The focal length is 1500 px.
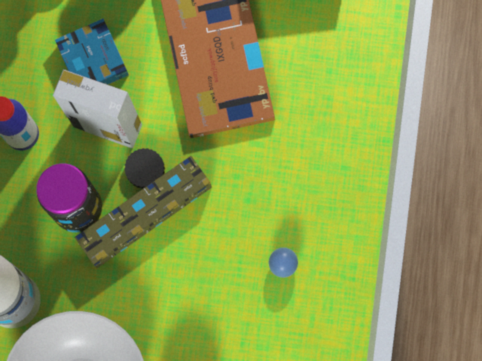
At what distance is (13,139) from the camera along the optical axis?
79.01 inches

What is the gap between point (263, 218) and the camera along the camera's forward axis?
2.038 metres

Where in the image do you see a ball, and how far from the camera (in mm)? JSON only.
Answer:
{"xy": [283, 262], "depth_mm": 1984}

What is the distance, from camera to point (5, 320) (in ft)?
6.374

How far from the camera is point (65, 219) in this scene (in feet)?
6.393

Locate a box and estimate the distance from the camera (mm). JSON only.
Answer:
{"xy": [93, 53], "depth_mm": 2067}

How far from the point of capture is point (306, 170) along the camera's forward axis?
204.9cm

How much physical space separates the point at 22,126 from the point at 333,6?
1.530 ft

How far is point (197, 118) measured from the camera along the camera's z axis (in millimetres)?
2050

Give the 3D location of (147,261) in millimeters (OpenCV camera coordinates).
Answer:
(-126, 110, 2033)

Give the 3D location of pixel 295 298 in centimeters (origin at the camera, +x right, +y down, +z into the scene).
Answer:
(7.3, 16.0, 201.3)

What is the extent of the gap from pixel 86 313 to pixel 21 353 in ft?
0.339

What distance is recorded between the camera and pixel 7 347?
201.7 centimetres

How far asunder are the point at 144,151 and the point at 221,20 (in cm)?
21.2

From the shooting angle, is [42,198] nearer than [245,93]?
Yes

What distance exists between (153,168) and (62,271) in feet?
0.614

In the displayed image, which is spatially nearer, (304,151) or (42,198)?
(42,198)

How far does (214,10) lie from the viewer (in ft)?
6.825
